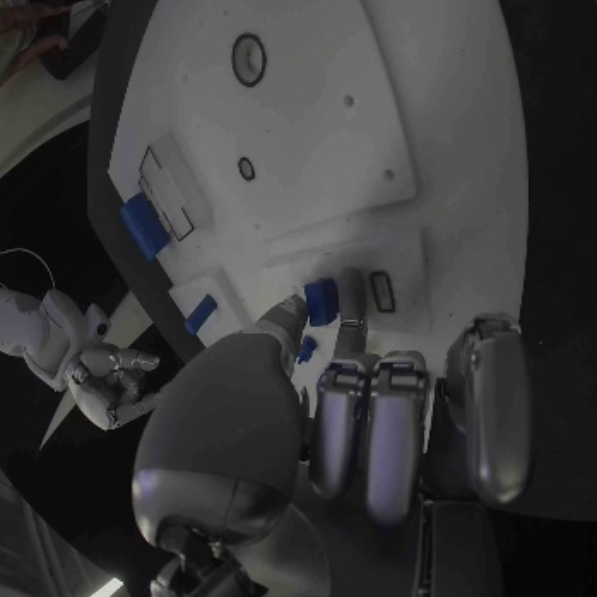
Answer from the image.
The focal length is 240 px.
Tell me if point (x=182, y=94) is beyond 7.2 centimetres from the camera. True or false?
true
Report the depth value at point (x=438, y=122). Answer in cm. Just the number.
7.5
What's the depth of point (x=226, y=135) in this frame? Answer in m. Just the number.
0.125
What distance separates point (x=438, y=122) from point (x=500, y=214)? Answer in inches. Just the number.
1.6
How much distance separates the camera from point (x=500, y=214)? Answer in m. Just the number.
0.077
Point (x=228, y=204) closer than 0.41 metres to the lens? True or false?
true
